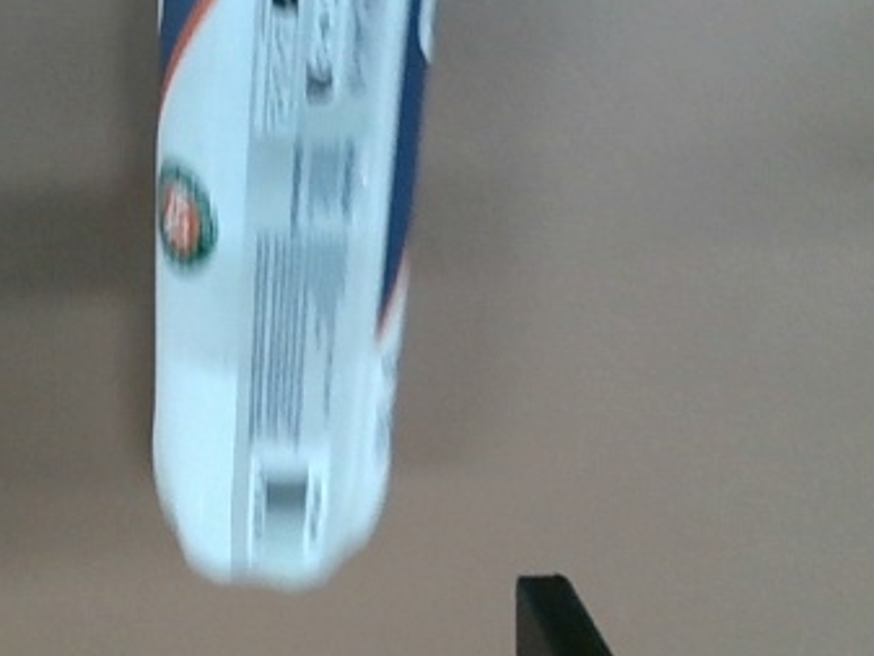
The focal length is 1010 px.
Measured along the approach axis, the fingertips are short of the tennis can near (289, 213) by 3.7 in.
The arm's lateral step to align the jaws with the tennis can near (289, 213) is 0.5 in right.
